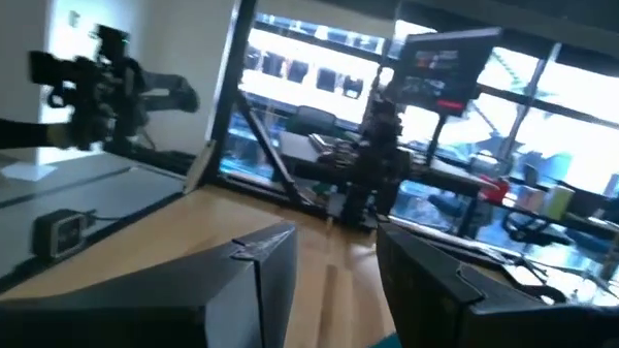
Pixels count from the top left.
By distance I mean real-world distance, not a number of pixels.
Distance between the spot at x=71, y=11 and the spot at x=52, y=181 please
7.8 ft
What is the depth value of the spot at x=610, y=218?
8.7 ft
Which is nearest the camera out of the spot at x=237, y=201 and the spot at x=52, y=181?
the spot at x=52, y=181
Is the spot at x=473, y=7 more distant from the camera than 6.9 ft? Write 1 for yes and 0 for no.
1
